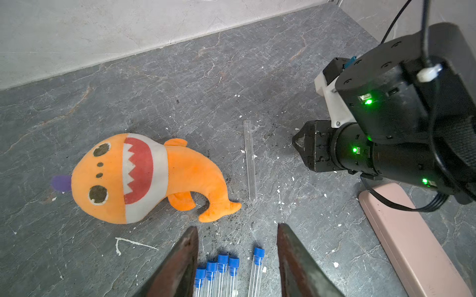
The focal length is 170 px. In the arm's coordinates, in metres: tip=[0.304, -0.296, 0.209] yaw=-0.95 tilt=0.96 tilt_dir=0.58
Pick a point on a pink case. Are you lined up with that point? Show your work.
Pink case: pixel (427, 272)
Where the gripper would land, going straight down: (230, 236)
Error right in the picture ≈ 0.278 m
Error up in the picture ≈ -0.045 m
Picture right, in the arm's axes = (cos(yaw), sin(yaw)) = (cos(-0.95), sin(-0.95)) = (0.582, -0.813)
Picture up, in the arm's axes = (-sin(yaw), cos(yaw)) = (0.813, 0.582)
Move = error right × picture right + error up × picture up = 0.278 × (0.582, -0.813) + (-0.045) × (0.813, 0.582) = (0.125, -0.252) m
Target = tip + move = (0.304, -0.296) + (0.125, -0.252) = (0.429, -0.548) m
Length of the move = √(0.125² + (-0.252)²) = 0.281 m
Lined up (within 0.02 m)? 0.281 ≥ 0.02, so no
